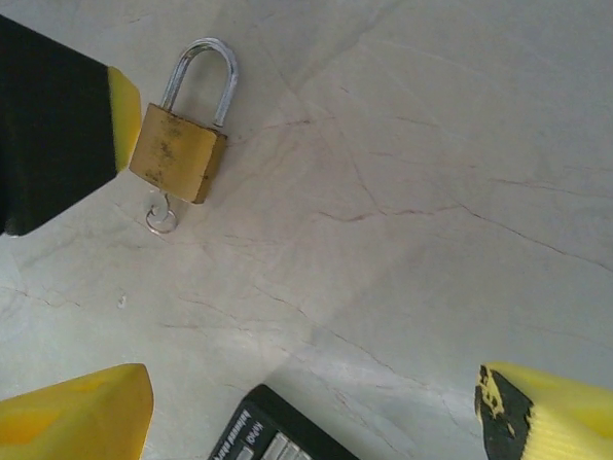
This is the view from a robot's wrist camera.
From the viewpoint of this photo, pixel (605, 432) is 0.07 meters away.
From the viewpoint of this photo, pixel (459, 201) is 0.18 meters away.
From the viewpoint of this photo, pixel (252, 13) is 0.21 meters away.
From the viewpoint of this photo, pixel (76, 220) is 0.26 meters away.
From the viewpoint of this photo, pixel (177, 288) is 0.23 meters away.
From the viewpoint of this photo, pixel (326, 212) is 0.20 meters away.
